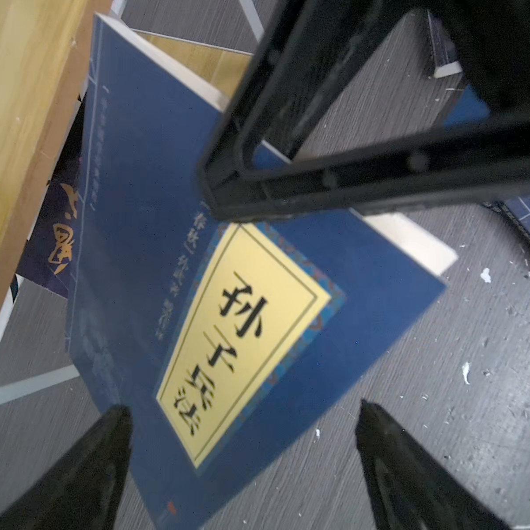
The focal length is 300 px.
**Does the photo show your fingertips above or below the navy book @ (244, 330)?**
below

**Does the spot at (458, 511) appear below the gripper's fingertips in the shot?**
yes

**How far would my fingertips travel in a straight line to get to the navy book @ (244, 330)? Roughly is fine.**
0.03 meters

